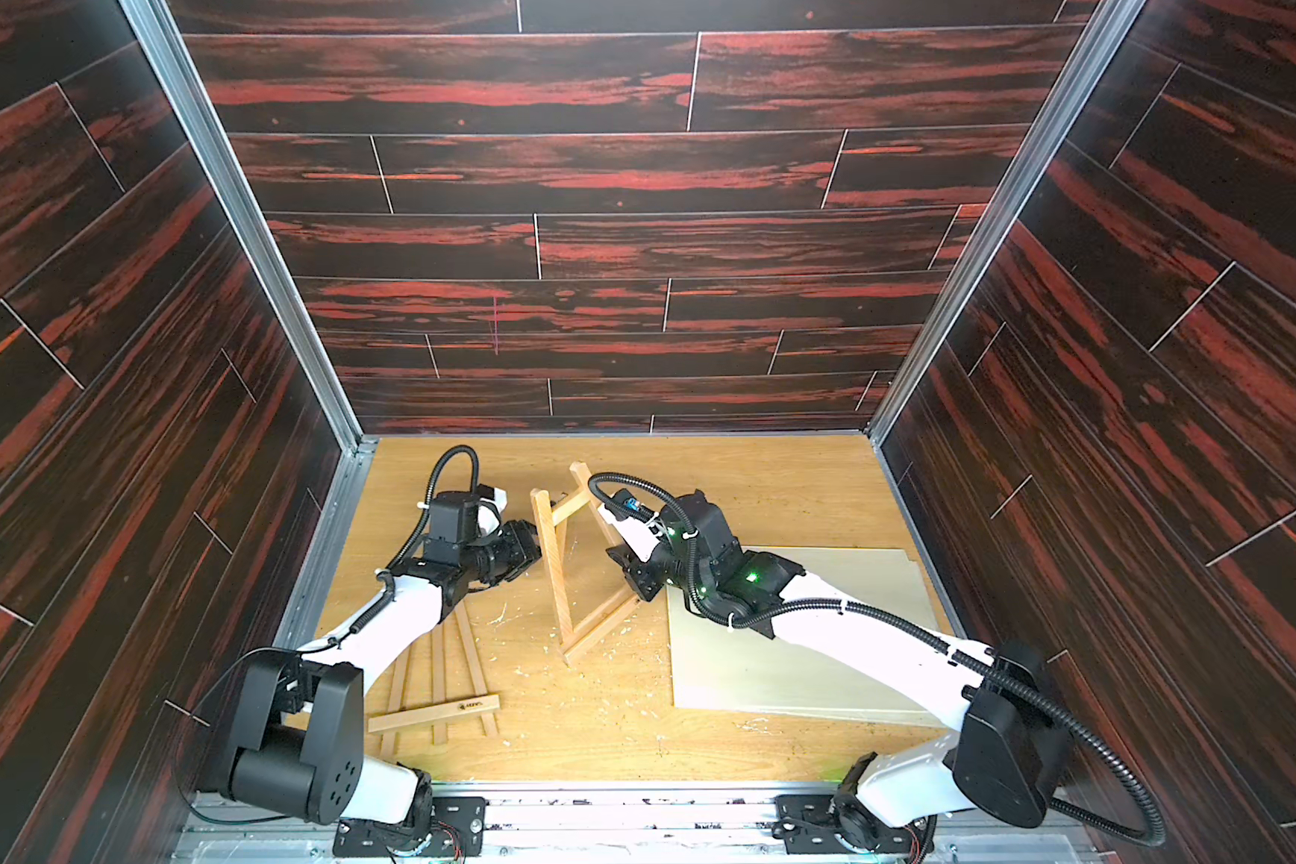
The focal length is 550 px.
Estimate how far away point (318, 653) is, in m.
0.480
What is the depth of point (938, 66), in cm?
72.2
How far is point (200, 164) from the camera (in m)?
0.790
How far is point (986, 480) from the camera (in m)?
0.904
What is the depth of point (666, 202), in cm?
83.9
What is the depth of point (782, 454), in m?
1.194
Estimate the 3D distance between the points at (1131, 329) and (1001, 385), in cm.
21.0
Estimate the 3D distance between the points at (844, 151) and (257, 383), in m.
0.987
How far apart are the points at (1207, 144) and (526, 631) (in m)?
1.027
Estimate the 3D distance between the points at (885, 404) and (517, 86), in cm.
91.8
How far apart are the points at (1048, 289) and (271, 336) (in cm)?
123.5
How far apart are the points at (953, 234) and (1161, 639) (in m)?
0.655
